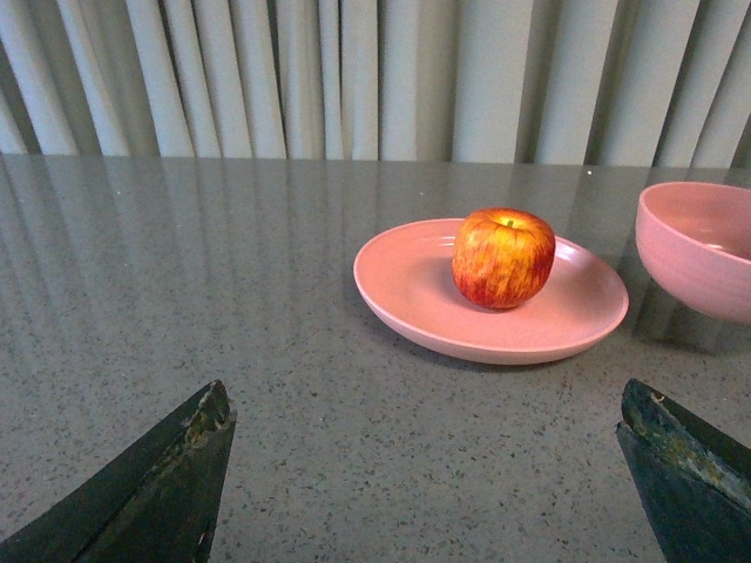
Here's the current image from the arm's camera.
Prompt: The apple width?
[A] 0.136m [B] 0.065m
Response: [B] 0.065m

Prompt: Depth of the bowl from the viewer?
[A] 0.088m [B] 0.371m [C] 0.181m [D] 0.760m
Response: [B] 0.371m

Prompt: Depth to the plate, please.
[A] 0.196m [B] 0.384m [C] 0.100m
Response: [B] 0.384m

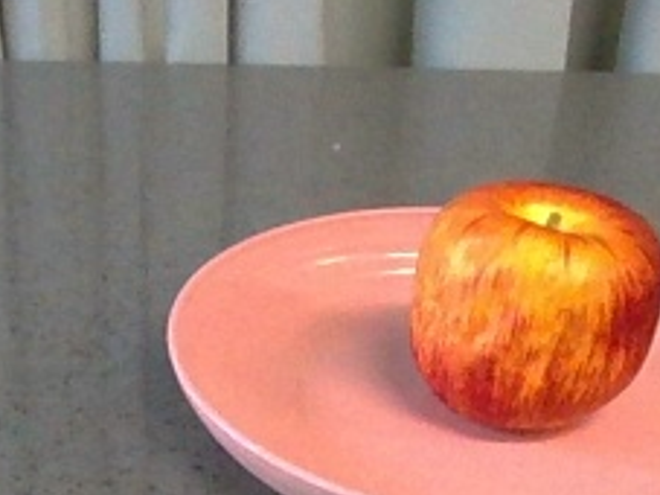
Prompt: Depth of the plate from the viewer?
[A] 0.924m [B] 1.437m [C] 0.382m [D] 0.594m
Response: [C] 0.382m

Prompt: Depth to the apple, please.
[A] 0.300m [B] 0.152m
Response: [A] 0.300m

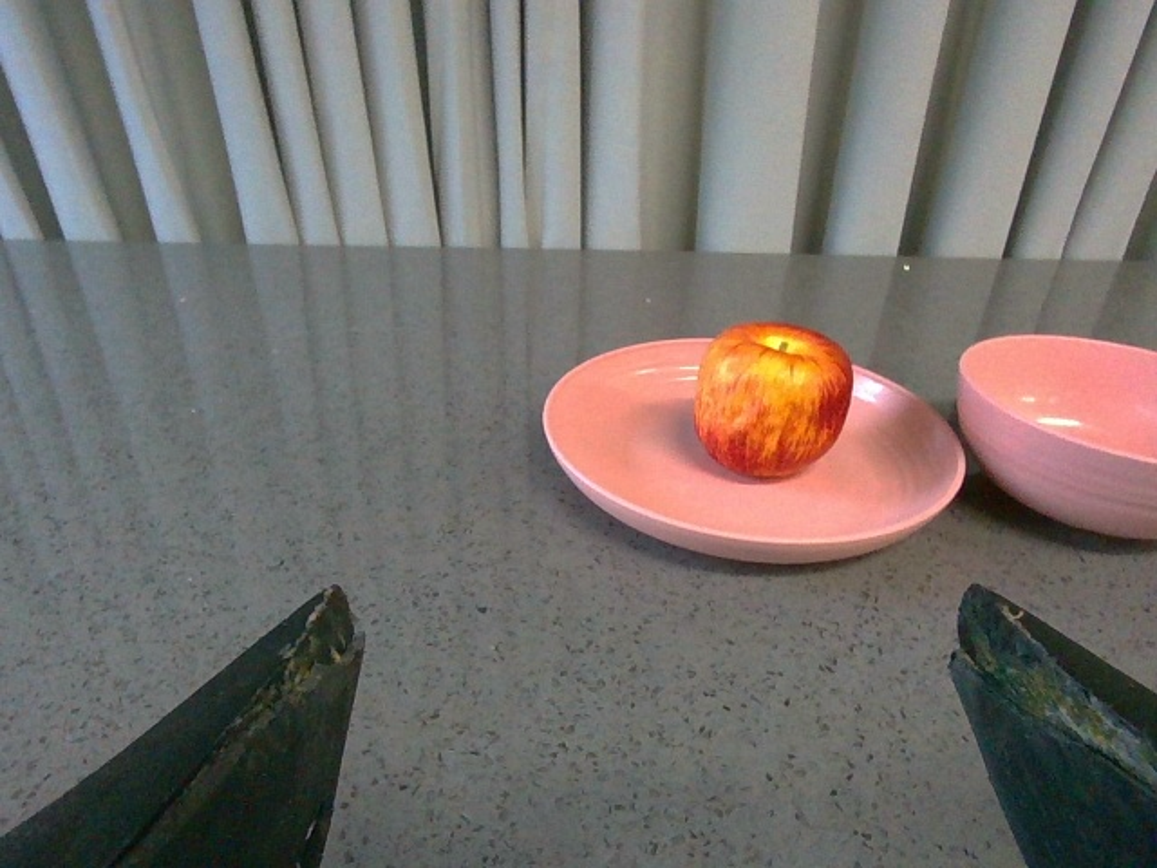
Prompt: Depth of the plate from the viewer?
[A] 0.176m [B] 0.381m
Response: [B] 0.381m

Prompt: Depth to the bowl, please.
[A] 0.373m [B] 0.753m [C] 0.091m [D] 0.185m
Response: [A] 0.373m

